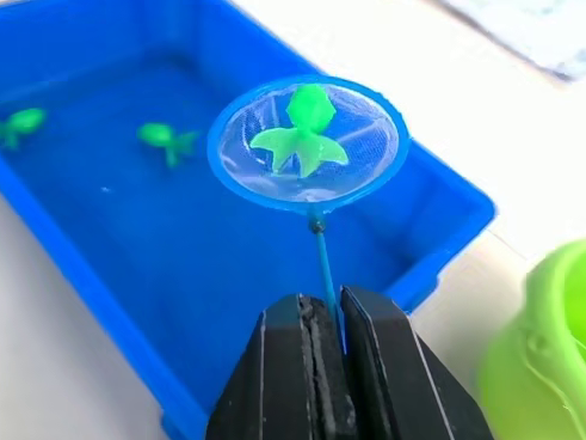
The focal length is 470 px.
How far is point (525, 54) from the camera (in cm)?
52.4
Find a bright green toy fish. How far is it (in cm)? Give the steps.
Location: (312, 111)
Endpoints: (252, 148), (328, 124)
Size in the image = sqrt((328 - 252)^2 + (148 - 124)^2) = 80 px
Physical size: about 3.1 cm
Distance = focal length * physical size / size in the image = 470 * 3.1 / 80 = 18.2 cm
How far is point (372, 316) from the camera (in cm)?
7.5
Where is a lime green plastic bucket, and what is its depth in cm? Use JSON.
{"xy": [579, 377], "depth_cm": 17.7}
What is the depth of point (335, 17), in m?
0.508
